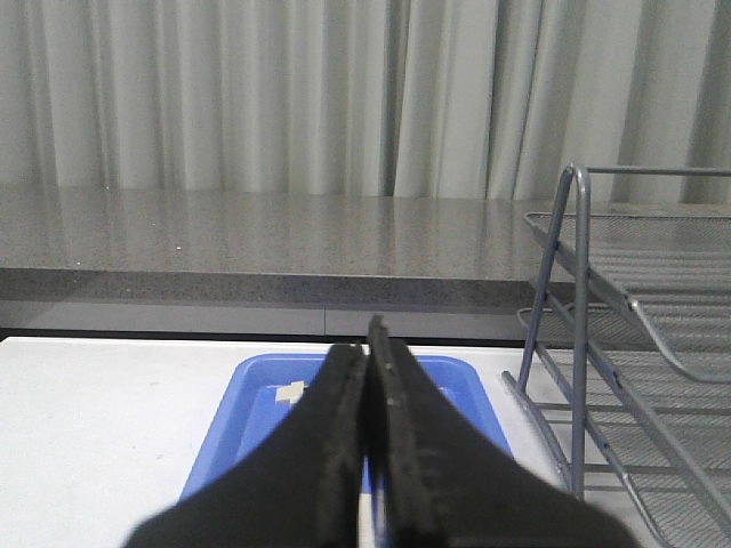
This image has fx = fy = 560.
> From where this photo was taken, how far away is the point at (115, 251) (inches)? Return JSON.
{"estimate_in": 31.9}
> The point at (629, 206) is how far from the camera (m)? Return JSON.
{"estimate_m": 1.230}
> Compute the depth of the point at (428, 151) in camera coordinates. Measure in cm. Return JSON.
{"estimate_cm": 136.5}
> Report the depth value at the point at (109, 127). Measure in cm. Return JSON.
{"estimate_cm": 129.2}
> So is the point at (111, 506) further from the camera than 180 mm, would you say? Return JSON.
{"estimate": true}
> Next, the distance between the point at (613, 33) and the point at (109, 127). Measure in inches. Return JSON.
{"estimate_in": 45.8}
